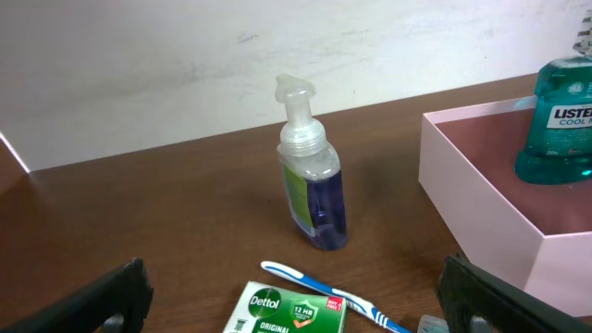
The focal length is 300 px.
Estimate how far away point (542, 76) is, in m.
0.300
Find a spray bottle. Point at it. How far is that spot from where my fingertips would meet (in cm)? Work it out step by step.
Where the fingertips would meet: pixel (294, 273), depth ~ 9.5 cm
Spray bottle: pixel (309, 158), depth ~ 26.0 cm
Forward = object depth - fingertip depth = 26.0 - 9.5 = 16.5 cm
Right of the fingertips ~ 1.2 cm
Down from the fingertips ~ -4.1 cm
Total distance = sqrt(forward**2 + right**2 + down**2) = sqrt(16.5**2 + 1.2**2 + (-4.1)**2) = 17.0 cm
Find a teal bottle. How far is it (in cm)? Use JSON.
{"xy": [553, 162], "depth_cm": 32.3}
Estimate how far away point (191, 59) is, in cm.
55.2
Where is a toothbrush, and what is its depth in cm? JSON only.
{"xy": [276, 268], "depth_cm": 29.6}
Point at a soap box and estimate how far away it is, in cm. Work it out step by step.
Location: (274, 310)
Edges: (235, 307), (346, 307)
Size in pixels = 346 - 235 = 111 px
Actual size ~ 8.9 cm
Distance = focal length * actual size / size in pixels = 300 * 8.9 / 111 = 24.1 cm
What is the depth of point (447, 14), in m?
0.543
